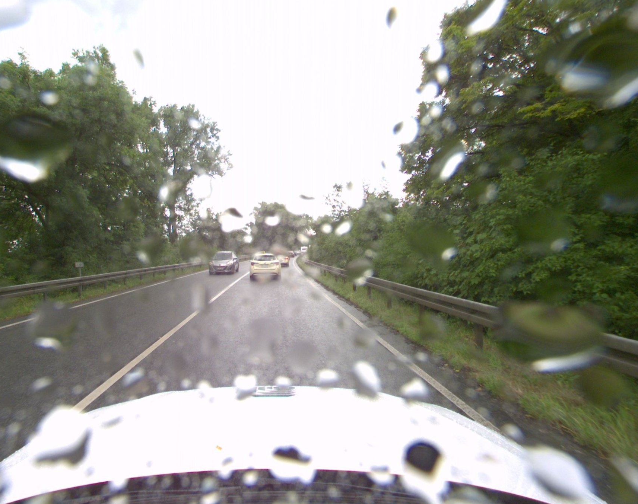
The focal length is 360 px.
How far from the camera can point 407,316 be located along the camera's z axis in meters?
8.57

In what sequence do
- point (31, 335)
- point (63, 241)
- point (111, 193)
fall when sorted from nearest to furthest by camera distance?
point (31, 335) → point (63, 241) → point (111, 193)

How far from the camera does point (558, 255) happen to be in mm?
6540

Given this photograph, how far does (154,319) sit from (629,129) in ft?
38.2

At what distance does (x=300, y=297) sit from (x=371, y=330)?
5020 mm

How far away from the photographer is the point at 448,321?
27.9ft

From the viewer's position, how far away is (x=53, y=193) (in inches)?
537

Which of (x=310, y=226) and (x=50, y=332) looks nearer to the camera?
(x=50, y=332)

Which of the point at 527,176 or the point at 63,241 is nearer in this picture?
the point at 527,176

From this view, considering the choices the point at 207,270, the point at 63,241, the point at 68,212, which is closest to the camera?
the point at 68,212

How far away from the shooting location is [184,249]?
3510 cm

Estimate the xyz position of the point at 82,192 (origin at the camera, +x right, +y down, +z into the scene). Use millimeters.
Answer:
(-9469, -2359, 13075)

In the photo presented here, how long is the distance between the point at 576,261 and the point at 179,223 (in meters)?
53.9

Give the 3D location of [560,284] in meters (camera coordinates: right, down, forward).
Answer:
(3.94, 0.53, 6.83)

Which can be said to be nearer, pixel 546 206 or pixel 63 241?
pixel 546 206

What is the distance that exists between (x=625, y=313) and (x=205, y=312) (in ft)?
25.8

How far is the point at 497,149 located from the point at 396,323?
21.1 ft

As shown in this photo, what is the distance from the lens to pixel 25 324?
7102mm

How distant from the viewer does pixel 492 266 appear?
7.17 metres

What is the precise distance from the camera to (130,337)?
623 cm

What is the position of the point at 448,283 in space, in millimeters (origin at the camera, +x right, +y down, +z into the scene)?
(3113, 777, 9685)

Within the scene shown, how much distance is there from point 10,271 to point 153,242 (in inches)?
642

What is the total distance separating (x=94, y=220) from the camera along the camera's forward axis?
13676mm
